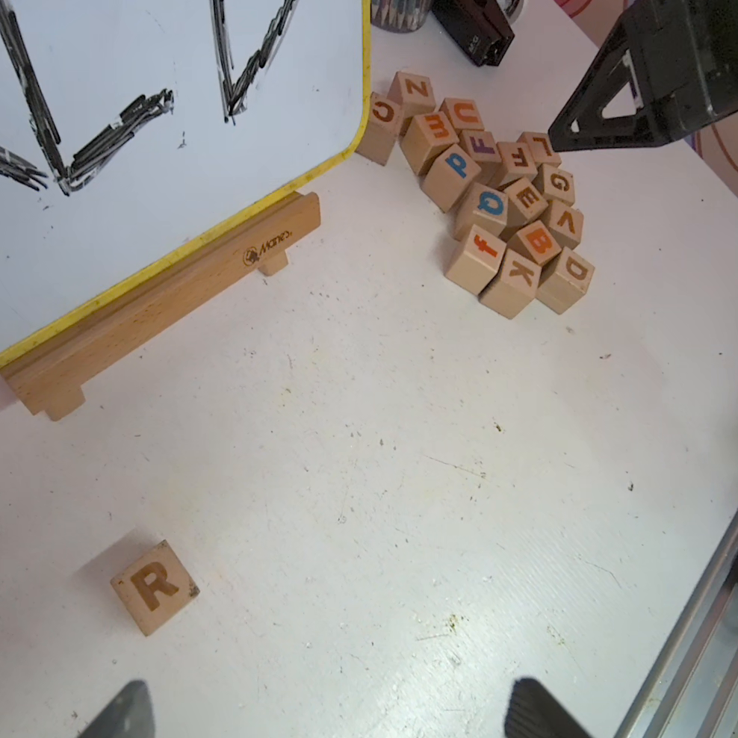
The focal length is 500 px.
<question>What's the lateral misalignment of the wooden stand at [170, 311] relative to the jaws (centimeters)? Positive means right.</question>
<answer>-8.2</answer>
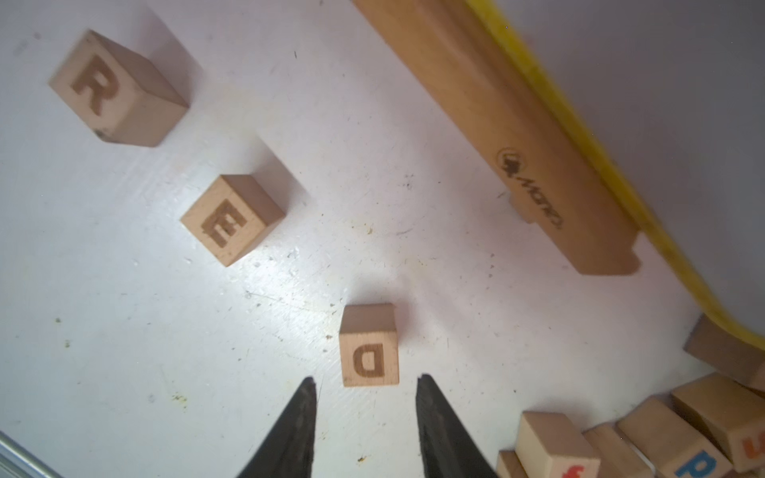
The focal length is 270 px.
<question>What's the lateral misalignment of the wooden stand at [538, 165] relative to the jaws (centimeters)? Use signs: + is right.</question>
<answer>+6.0</answer>
